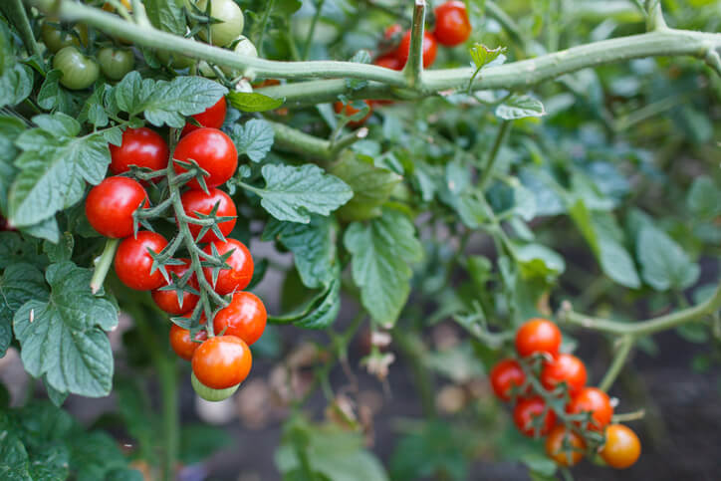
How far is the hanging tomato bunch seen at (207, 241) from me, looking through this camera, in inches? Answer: Looks like 11.2 inches.
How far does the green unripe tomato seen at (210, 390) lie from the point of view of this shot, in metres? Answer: I'd estimate 0.270 metres.
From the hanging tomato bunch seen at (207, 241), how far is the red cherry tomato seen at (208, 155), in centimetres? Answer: Estimated: 3.8 centimetres.
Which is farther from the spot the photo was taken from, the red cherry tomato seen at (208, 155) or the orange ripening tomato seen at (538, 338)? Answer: The orange ripening tomato lies farther out.
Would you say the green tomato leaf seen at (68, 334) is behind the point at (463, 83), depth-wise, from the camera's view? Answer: nope
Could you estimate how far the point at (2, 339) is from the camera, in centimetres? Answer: Close to 28.9 centimetres.
